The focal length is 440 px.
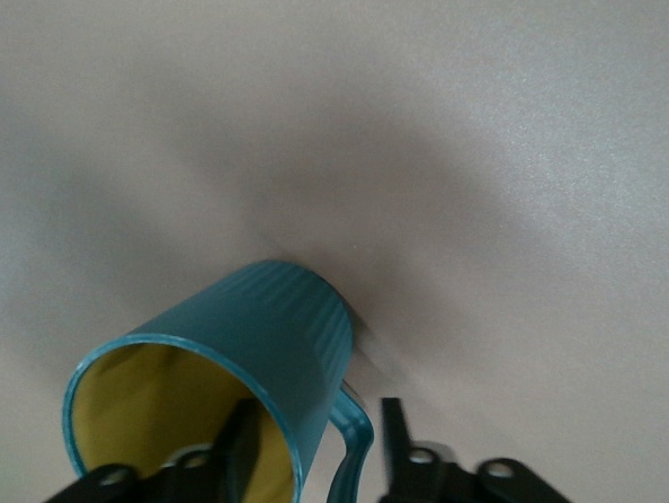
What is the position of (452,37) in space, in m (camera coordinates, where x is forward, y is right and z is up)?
(0.170, 0.046, 0.084)

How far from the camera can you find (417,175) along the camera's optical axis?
0.19m

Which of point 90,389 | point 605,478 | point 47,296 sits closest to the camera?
point 90,389

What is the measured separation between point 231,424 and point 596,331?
0.15 m

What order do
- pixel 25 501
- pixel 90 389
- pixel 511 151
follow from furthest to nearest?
pixel 25 501
pixel 511 151
pixel 90 389

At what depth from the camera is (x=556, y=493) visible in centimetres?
9.6

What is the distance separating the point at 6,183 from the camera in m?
0.24

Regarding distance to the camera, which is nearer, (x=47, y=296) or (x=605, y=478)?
(x=605, y=478)

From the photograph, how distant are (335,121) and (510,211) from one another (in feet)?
0.27

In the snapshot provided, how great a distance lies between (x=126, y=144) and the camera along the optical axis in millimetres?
215

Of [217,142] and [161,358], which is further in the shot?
[217,142]

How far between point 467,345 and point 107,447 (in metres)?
0.15

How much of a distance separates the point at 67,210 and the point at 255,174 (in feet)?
0.36

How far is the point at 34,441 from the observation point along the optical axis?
282 mm

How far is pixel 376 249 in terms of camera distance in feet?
0.65

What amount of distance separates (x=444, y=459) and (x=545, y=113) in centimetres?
13.3

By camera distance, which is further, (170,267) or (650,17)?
(170,267)

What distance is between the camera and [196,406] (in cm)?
18.9

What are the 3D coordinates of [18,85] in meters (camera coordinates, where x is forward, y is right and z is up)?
(0.222, -0.157, 0.083)

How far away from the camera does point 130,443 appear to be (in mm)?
157

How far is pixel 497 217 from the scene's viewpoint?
182 millimetres

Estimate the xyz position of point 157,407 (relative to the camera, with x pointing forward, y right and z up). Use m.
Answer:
(0.172, -0.070, -0.062)

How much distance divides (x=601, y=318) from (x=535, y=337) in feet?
0.09
